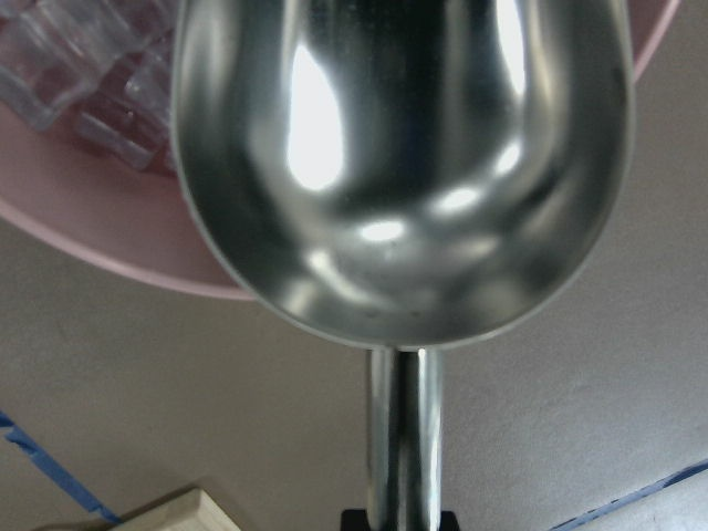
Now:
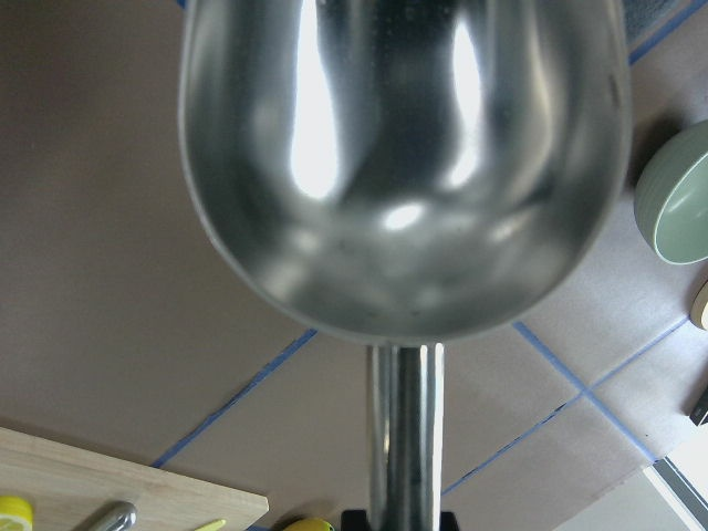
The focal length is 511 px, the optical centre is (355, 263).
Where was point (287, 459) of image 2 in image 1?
out of view
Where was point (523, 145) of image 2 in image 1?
moved
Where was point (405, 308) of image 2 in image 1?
moved
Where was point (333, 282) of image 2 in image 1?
moved
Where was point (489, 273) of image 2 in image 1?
moved
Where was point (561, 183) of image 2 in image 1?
moved
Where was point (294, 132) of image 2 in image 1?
moved
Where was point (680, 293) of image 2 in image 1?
out of view
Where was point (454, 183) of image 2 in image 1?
moved
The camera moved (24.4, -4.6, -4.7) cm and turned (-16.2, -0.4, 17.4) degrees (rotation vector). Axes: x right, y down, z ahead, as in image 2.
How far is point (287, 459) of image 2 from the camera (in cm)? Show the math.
In image 1: out of view, so can't triangulate
Estimated depth ≈ 54.9 cm
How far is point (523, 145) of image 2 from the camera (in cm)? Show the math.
In image 1: it moved, so can't triangulate
Estimated depth ≈ 13.2 cm
